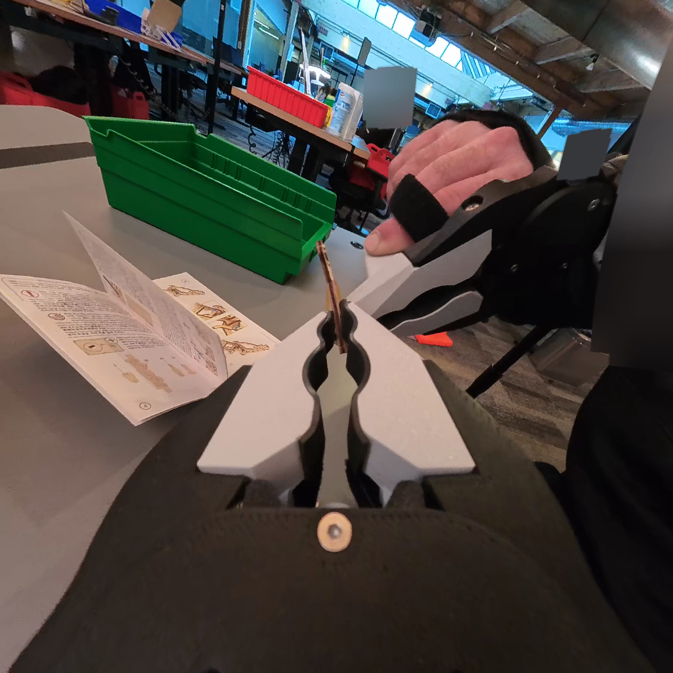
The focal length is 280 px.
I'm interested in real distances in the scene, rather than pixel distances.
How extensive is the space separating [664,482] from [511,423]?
1615mm

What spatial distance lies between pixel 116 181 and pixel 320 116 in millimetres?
1465

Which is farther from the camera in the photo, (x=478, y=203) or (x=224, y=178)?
(x=224, y=178)

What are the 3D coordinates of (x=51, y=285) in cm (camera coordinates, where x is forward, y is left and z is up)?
(22.6, 22.8, 4.1)

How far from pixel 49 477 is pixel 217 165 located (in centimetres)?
53.0

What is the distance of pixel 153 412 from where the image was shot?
0.574ft

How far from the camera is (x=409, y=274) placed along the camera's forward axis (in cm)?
14.0

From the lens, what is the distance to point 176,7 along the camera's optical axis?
2.434 m

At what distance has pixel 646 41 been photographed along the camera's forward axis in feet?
9.518

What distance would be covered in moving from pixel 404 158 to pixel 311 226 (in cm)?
37.1

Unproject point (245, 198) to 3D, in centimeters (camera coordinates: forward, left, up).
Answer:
(33.9, 10.9, 16.5)

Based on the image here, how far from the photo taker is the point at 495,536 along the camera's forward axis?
49 mm

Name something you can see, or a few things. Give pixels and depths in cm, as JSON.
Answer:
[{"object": "open instruction booklet", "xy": [120, 338], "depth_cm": 21.9}, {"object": "green bin", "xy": [204, 196], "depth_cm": 35.0}, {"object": "grey table", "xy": [54, 455], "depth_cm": 17.3}]

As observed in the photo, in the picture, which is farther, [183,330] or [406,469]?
[183,330]

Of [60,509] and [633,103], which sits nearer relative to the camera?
[60,509]

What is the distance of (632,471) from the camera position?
0.649 feet

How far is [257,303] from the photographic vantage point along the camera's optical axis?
35.9cm

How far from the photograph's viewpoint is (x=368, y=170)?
2.003 meters
